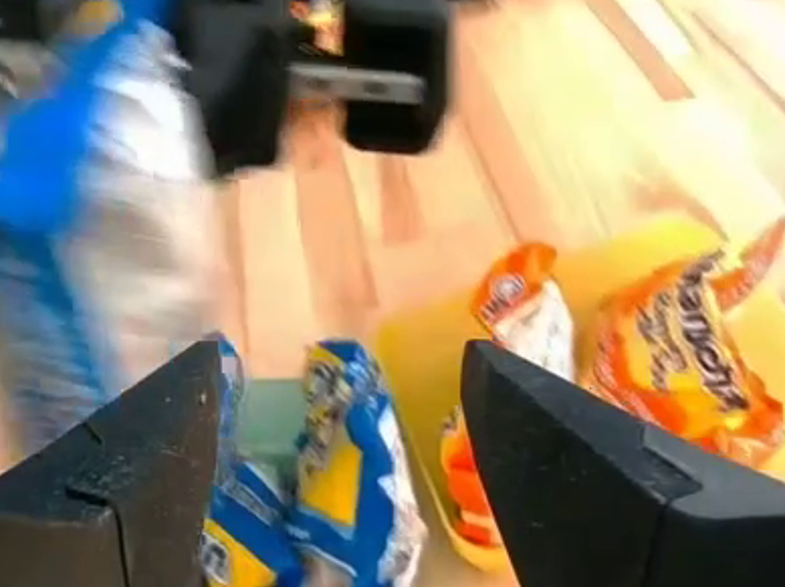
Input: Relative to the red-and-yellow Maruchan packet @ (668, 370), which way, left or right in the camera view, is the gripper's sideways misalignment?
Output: Left
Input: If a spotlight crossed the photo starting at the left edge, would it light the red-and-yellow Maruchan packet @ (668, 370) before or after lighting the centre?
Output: After
